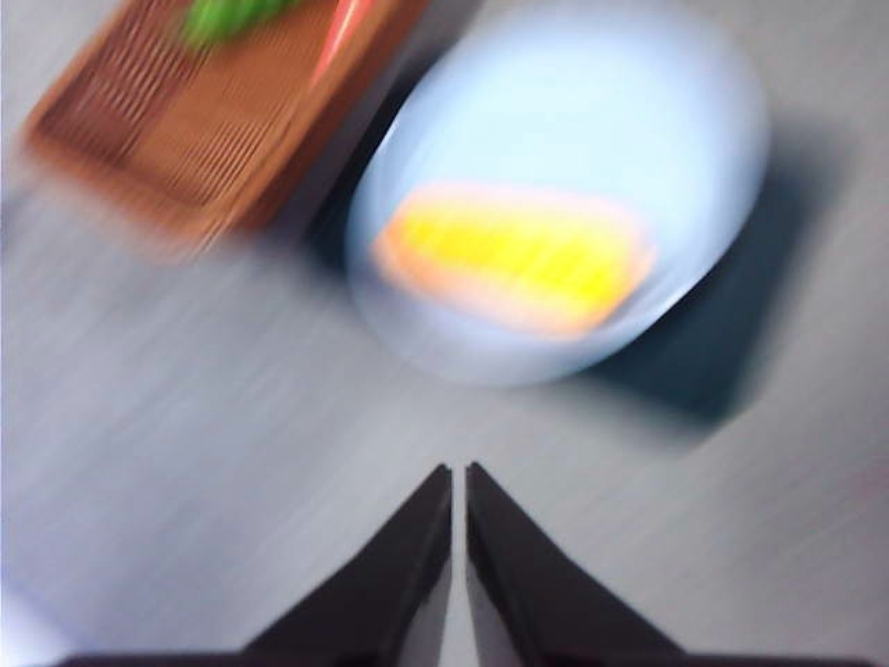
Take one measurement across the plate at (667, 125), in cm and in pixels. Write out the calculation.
Physical size ≈ 27.5 cm
Edges: (386, 342), (716, 32)
Size in pixels = √((716 − 386)² + (342 − 32)²) = 453 px
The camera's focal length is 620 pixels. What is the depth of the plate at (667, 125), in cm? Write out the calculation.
Distance from the camera = focal length × physical size / size in pixels = 620 × 27.5 / 453 = 37.6 cm
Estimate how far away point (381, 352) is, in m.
0.36
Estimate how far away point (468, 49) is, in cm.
42.3
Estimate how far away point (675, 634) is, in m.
0.27
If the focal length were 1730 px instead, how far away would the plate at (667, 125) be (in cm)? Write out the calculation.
Distance from the camera = focal length × physical size / size in pixels = 1730 × 27.5 / 453 = 105.0 cm
